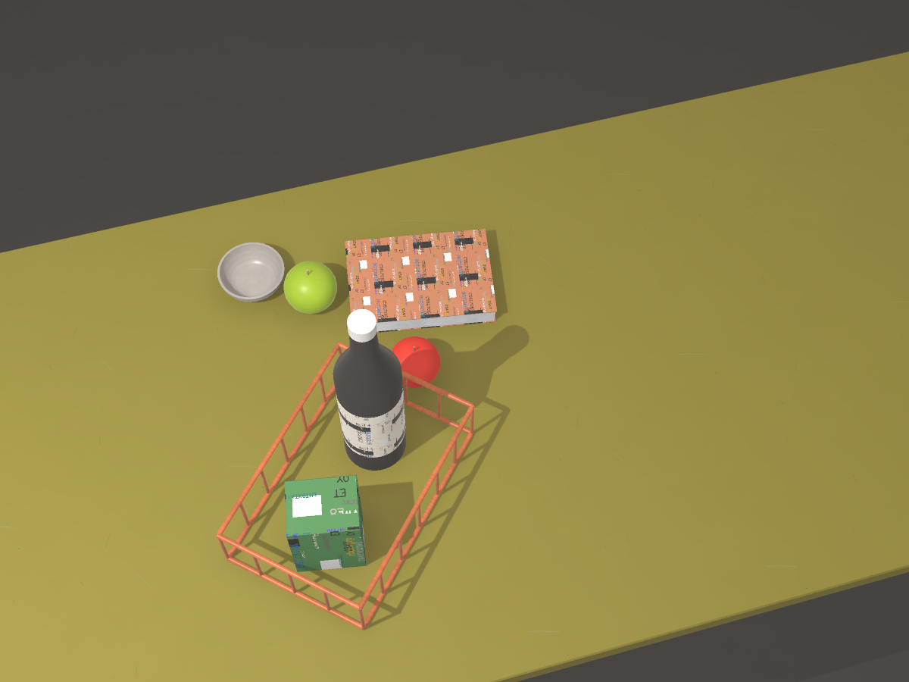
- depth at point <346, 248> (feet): 5.6
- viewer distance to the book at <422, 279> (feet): 5.5
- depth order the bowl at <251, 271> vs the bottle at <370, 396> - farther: bowl
